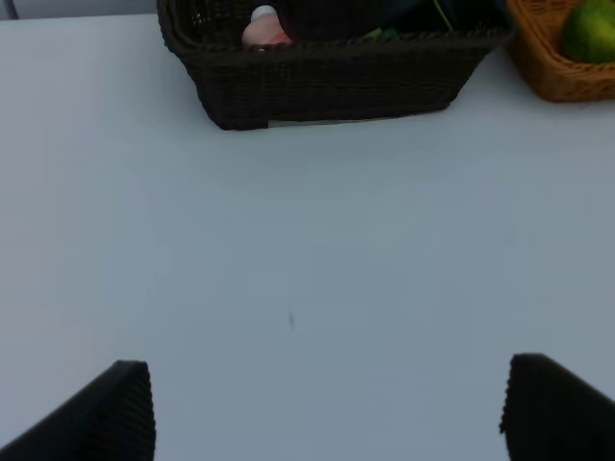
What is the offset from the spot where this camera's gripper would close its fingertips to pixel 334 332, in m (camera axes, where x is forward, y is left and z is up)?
(0.298, -0.013, -0.041)

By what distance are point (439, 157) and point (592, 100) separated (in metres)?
0.18

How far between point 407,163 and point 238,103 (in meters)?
0.16

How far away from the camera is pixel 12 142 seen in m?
0.50

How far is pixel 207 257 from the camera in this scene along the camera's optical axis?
0.45 metres

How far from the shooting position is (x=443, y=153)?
535 millimetres

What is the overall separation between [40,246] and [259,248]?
16.5cm

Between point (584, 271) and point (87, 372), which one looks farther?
point (584, 271)

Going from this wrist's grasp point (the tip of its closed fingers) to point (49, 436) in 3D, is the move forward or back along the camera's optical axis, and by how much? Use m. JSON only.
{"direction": "back", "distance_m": 0.035}

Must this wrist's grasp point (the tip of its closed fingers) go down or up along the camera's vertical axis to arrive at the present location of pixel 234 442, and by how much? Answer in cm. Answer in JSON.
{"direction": "down", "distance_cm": 10.1}

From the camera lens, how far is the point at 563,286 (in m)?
0.46

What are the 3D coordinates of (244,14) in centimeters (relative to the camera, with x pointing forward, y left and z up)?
(58.5, 6.8, 22.0)

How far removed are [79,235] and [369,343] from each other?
0.778 ft

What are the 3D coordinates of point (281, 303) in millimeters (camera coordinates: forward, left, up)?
(433, 24, -51)

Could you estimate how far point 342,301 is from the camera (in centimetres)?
43.7

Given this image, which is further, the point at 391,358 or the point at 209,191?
the point at 209,191

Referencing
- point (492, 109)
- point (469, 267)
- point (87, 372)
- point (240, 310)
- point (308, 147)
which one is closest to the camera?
point (87, 372)

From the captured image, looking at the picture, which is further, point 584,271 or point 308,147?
point 308,147

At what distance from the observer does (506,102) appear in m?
0.58

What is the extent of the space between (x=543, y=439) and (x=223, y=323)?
33.3 cm

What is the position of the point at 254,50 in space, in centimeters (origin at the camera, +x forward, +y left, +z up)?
(44.7, 4.5, 14.1)

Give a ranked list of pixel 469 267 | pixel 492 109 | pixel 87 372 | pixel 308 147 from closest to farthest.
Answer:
pixel 87 372
pixel 469 267
pixel 308 147
pixel 492 109

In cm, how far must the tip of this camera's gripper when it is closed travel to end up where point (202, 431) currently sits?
27.8

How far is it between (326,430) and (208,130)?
0.29 meters

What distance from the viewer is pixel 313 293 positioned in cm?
44.0

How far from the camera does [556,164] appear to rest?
1.770ft

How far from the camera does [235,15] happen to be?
1.913ft
